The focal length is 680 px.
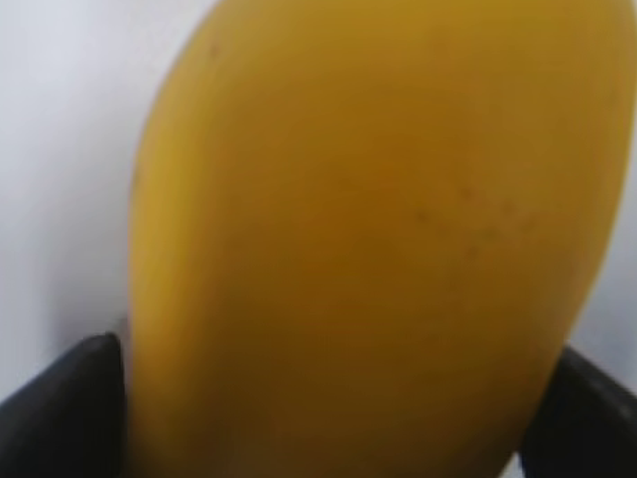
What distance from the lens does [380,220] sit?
90 mm

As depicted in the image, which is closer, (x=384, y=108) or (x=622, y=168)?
(x=384, y=108)

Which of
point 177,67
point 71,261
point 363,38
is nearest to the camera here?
point 363,38

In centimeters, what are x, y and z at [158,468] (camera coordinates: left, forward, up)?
(2.4, 10.5, -3.5)

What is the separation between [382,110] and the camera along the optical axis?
88 millimetres

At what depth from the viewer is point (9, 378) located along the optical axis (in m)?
0.138

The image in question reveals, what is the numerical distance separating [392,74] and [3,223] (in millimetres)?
79

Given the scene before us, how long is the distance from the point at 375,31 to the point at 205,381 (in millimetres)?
53

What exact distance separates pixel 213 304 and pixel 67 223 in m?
0.048

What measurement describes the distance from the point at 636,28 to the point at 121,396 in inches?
4.27

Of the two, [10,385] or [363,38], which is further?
[10,385]

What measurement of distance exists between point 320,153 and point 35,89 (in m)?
0.058

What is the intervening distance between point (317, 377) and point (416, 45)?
0.047 meters

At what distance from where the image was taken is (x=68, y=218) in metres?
0.125

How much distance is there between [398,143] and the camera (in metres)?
0.089

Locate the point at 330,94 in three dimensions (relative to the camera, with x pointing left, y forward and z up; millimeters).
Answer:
(-2, 87, 19)

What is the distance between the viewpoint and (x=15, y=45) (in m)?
0.113

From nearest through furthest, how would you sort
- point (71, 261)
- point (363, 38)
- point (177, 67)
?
point (363, 38), point (177, 67), point (71, 261)

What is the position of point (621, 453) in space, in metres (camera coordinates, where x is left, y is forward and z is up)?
(-0.037, 0.087, -0.026)

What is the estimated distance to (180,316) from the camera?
9.4cm

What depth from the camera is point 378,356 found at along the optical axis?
9.5 cm

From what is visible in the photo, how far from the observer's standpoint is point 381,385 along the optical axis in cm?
9.7

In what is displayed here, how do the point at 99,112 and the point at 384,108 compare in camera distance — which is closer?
the point at 384,108
